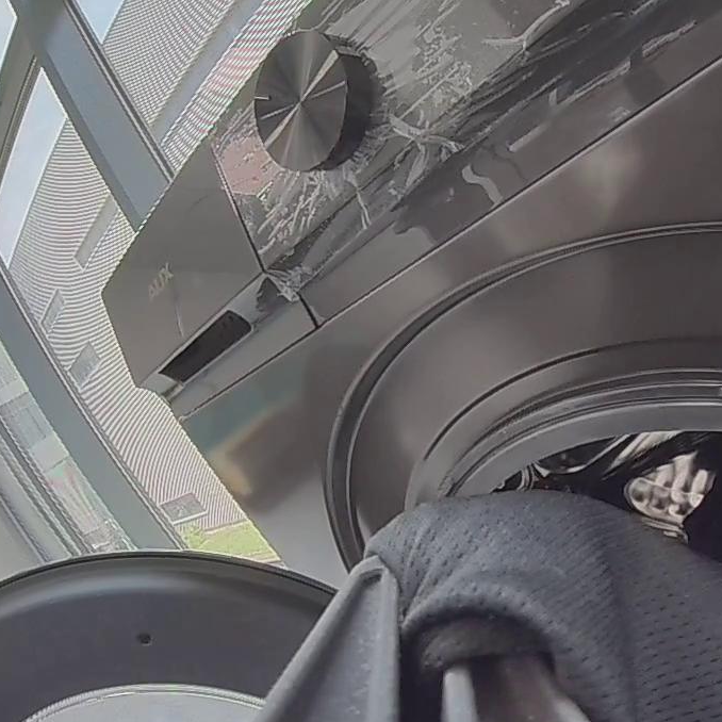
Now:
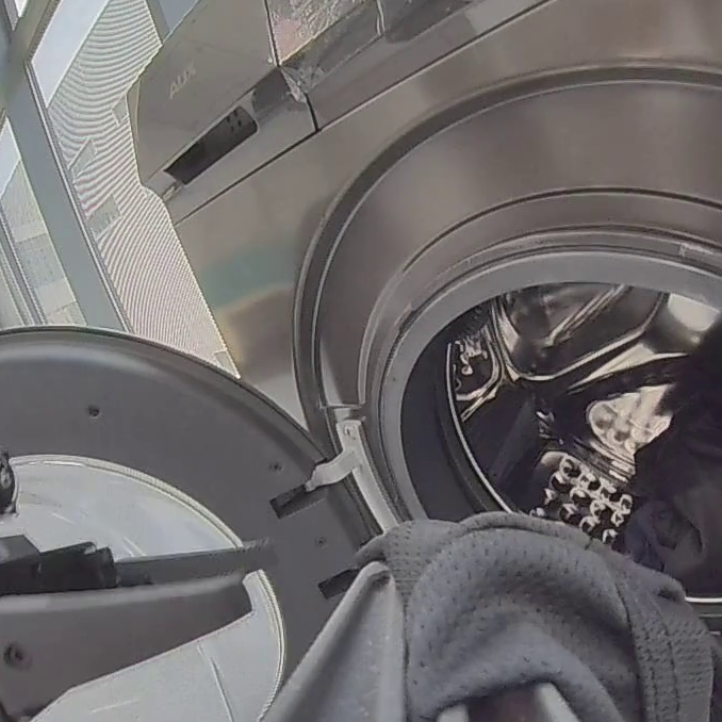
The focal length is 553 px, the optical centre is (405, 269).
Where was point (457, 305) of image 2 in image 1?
[497, 474]
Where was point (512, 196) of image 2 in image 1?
[534, 363]
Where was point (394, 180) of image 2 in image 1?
[407, 365]
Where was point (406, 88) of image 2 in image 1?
[404, 279]
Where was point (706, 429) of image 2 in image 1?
out of view
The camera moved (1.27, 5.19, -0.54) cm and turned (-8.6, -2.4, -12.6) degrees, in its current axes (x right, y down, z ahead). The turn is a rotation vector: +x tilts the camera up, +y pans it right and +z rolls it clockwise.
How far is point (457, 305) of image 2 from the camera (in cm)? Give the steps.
In image 1: (497, 474)
Lens distortion: too large to triangulate
Depth by eye: about 28.3 cm
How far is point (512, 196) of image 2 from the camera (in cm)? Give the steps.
In image 1: (534, 363)
Lens distortion: small
Without the rotation = (534, 363) rotated by (8.6, 2.4, 12.6) degrees = (542, 308)
Disparity in y = 308 - 196 = 112 px
Pixels from centre = 308 - 269 = 39 px
Depth = (focal length * move down - pixels from centre * move ahead) / disparity = (553 * 5.19 - 39 * (-0.54)) / 112 = (2870.07 - (-21.06)) / 112 = 2891.13 / 112 = 25.8 cm
